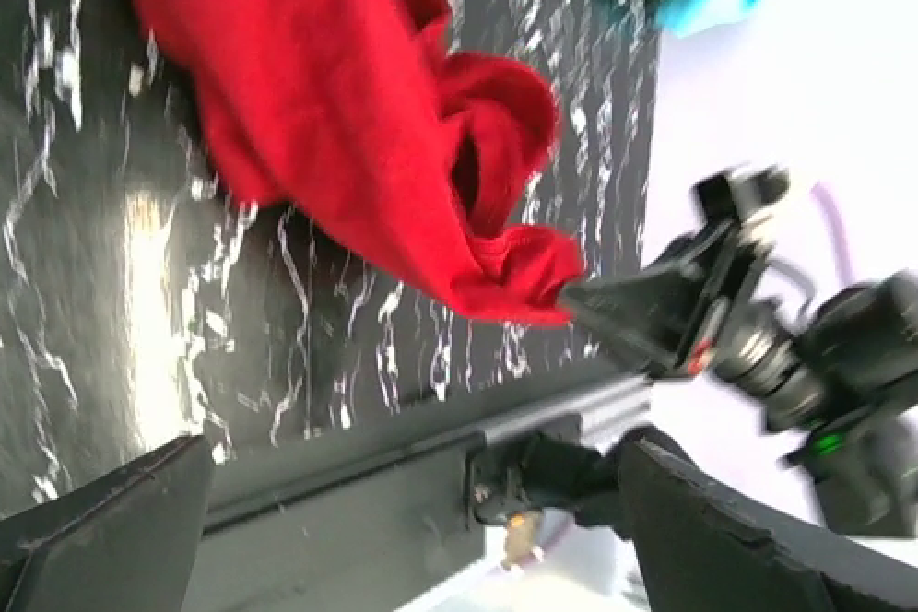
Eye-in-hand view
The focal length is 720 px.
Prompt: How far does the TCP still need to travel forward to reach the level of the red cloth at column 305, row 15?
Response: About 25.7 cm along the axis.

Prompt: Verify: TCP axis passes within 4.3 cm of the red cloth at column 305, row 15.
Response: Nope.

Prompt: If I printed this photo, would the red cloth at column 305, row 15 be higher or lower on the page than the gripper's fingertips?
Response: In the photo, the red cloth at column 305, row 15 appears higher than the gripper's fingertips.

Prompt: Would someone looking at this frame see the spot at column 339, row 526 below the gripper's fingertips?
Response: Yep.

